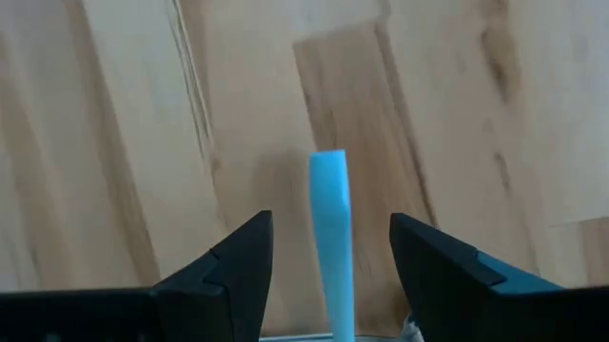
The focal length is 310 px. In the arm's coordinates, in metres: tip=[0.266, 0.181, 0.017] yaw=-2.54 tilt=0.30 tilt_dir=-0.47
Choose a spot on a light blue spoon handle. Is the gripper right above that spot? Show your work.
Light blue spoon handle: pixel (330, 191)
Where the gripper would land: (341, 218)
Error right in the picture ~ -0.004 m
Error up in the picture ~ 0.010 m
Picture right, in the arm's axes = (cos(yaw), sin(yaw)) = (cos(-2.54), sin(-2.54)) = (-0.824, -0.566)
Picture up, in the arm's axes = (-sin(yaw), cos(yaw)) = (0.566, -0.824)
Move = error right * picture right + error up * picture up = -0.004 * (-0.824, -0.566) + 0.010 * (0.566, -0.824) = (0.009, -0.006) m
Goal = tip + move = (0.266, 0.181) + (0.009, -0.006) = (0.275, 0.175) m
Distance to move = sqrt(0.009**2 + (-0.006)**2) = 0.011 m
Lined up (within 0.02 m)? 0.011 < 0.02, so yes
